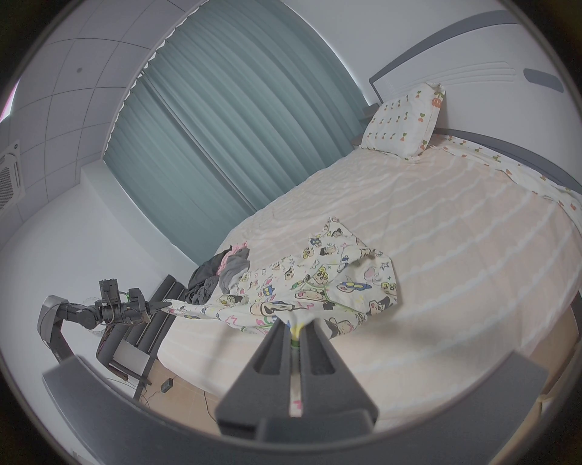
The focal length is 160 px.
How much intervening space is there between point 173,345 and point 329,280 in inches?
36.89

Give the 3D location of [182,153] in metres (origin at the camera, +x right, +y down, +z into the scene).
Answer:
(-1.299, -0.948, 1.522)

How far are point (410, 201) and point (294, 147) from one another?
137.4 centimetres

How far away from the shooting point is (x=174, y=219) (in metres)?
2.015

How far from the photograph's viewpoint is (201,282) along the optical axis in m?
0.878

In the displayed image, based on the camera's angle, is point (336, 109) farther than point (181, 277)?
No

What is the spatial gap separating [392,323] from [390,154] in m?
0.824

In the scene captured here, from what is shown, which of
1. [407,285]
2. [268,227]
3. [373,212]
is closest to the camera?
[407,285]

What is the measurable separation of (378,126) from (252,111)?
46.79 inches

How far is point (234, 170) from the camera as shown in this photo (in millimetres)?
1642

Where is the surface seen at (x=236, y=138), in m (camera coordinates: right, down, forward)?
(-0.572, -0.996, 1.450)

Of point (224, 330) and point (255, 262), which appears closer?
point (224, 330)

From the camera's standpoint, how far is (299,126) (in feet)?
4.488

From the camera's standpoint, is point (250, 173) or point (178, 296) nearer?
point (250, 173)

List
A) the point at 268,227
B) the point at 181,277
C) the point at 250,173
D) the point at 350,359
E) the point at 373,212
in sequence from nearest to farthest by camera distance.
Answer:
the point at 350,359 < the point at 373,212 < the point at 268,227 < the point at 250,173 < the point at 181,277

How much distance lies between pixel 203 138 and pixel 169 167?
2.111ft

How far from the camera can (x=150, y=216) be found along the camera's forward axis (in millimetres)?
2014

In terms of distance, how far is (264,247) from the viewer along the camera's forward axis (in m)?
0.833

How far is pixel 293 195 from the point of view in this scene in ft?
4.121

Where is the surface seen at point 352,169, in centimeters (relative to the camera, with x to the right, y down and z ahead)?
(37.6, -38.3, 87.2)

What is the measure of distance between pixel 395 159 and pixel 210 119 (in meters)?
1.751

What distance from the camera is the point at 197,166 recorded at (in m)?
1.614

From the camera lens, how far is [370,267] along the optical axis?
13.01 inches
